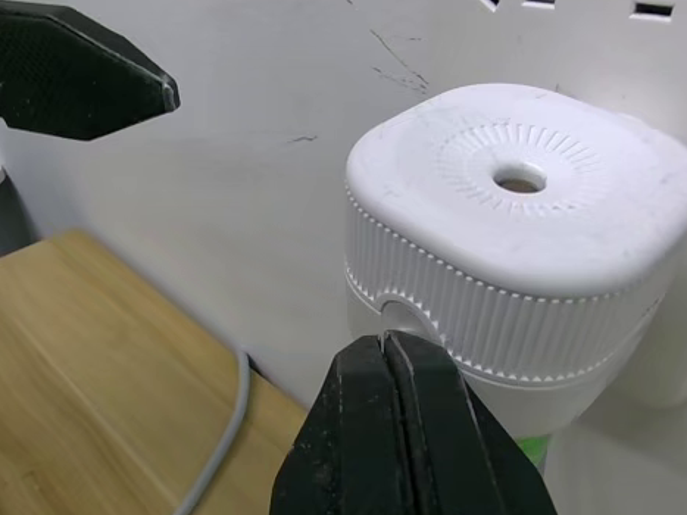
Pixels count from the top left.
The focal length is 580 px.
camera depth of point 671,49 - 115 millimeters
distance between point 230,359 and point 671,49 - 350 millimeters
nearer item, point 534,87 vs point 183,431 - point 534,87
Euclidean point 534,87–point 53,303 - 450 millimeters
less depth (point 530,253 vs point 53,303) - point 530,253
